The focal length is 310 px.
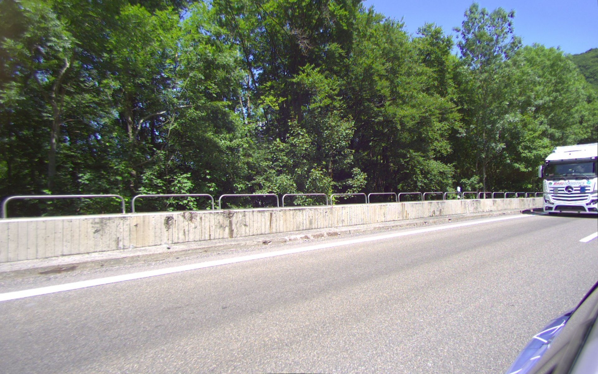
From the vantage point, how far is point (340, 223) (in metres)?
10.5

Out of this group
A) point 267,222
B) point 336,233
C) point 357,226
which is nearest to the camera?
point 267,222

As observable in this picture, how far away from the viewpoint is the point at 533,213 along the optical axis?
1748 centimetres

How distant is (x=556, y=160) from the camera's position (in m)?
17.4

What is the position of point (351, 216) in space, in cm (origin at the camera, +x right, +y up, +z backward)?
(198, -112, -1086)

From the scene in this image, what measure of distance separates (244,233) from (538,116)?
132ft

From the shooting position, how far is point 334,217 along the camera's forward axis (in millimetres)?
10350

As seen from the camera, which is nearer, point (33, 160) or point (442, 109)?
point (33, 160)

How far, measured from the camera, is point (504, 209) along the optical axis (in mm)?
18657

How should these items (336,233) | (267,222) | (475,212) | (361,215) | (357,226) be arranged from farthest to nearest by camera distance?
(475,212) > (361,215) > (357,226) > (336,233) > (267,222)

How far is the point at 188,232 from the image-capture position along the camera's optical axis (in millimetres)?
7294

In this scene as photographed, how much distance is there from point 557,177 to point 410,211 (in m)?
10.5

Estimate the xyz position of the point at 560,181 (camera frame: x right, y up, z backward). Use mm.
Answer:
(14640, 101, -17049)

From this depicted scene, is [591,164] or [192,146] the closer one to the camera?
[192,146]

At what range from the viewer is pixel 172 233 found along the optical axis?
707 cm

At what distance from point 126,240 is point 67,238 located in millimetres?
996

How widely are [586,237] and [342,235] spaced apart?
23.3 feet

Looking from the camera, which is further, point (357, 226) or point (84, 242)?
point (357, 226)

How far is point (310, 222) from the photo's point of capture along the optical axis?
9697mm

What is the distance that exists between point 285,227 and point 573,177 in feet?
56.4

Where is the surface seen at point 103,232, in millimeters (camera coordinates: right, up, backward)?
(-3836, -938, -6186)

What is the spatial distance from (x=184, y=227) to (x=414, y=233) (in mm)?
6832

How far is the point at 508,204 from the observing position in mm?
19849
